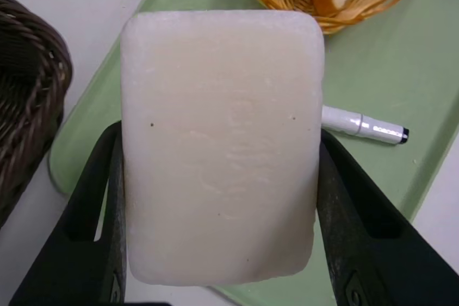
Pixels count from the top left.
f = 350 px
The white soap bar @ (222, 67) is approximately 0.062 meters in width.
In the real world, the longest dimension of the white soap bar @ (222, 67) is about 0.089 meters.
Seen from the camera, the white marker @ (350, 123) lies at a depth of 0.263 meters.
The white soap bar @ (222, 67) and the white marker @ (350, 123) are 0.192 meters apart.
